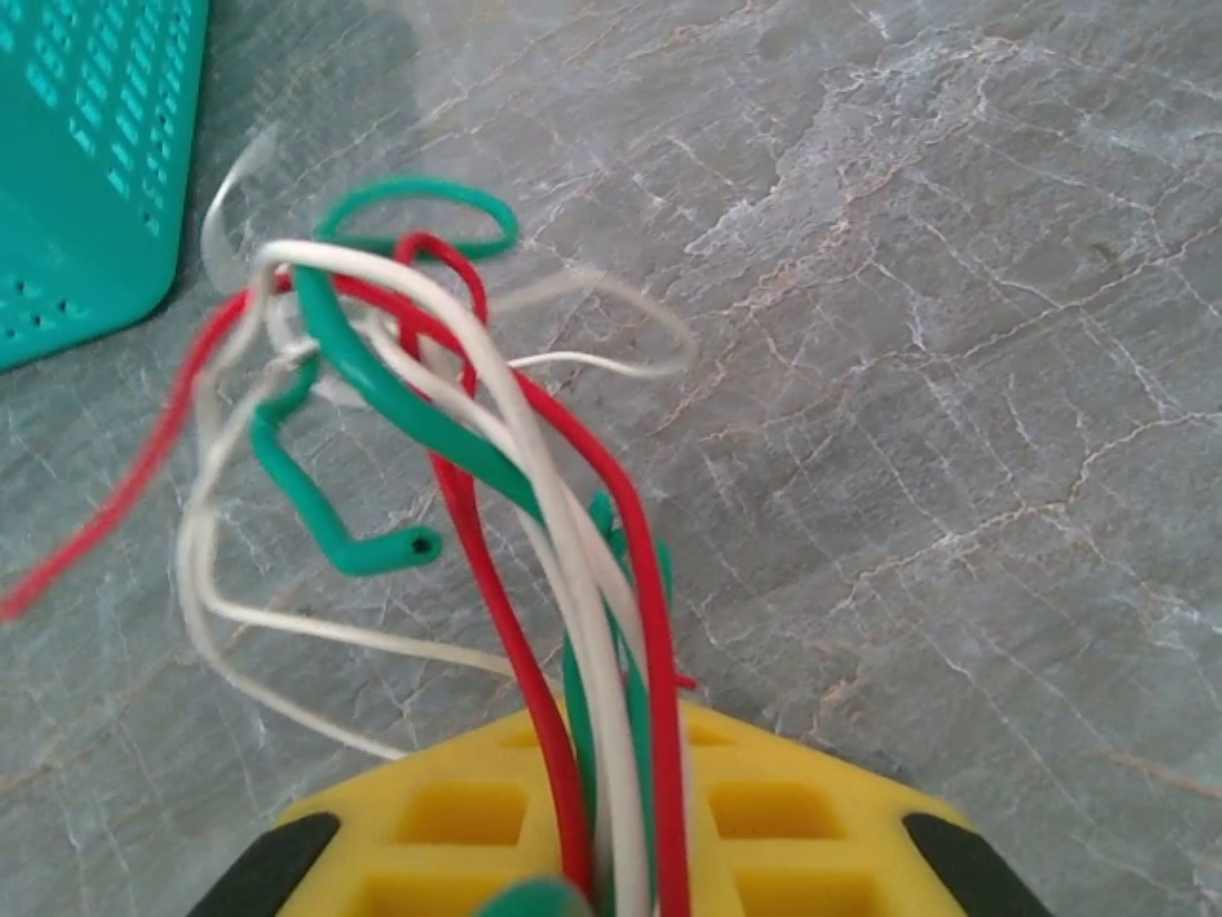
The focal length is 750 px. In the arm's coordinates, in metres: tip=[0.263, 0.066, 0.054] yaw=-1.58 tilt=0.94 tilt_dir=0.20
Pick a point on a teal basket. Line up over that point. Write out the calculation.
Teal basket: pixel (100, 75)
Where the gripper would land: (690, 758)
Gap right in the image ≈ -0.140 m
Gap up in the image ≈ 0.166 m
Image right, in the arm's axes = (cos(yaw), sin(yaw)) = (cos(-1.58), sin(-1.58)) = (-0.009, -1.000)
Image up, in the arm's axes = (-sin(yaw), cos(yaw)) = (1.000, -0.009)
Move = gap right × image right + gap up × image up = -0.140 × (-0.009, -1.000) + 0.166 × (1.000, -0.009) = (0.167, 0.139) m
New position = tip + move = (0.263, 0.066) + (0.167, 0.139) = (0.430, 0.205) m
Length of the move = √(0.167² + 0.139²) = 0.217 m
Lined up to begin with (within 0.02 m)? 0.217 ≥ 0.02, so no
